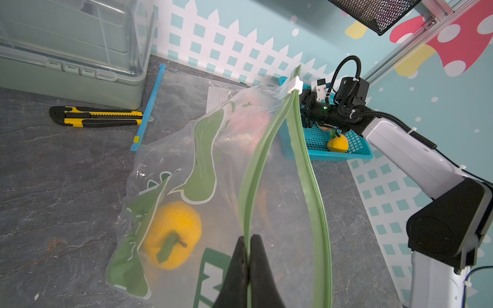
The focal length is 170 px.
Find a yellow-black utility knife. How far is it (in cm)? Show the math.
Position in the image: (77, 117)
Endpoints: (95, 108), (95, 127)
Size in pixels = 127 - 108 = 19 px
Real size: about 3.9 cm
Depth = focal length * real size / size in pixels = 170 * 3.9 / 19 = 34.9 cm
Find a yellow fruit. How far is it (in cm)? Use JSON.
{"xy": [338, 144], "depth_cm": 63.2}
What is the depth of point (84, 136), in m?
0.329
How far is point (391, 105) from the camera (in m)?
0.651
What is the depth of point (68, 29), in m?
0.233
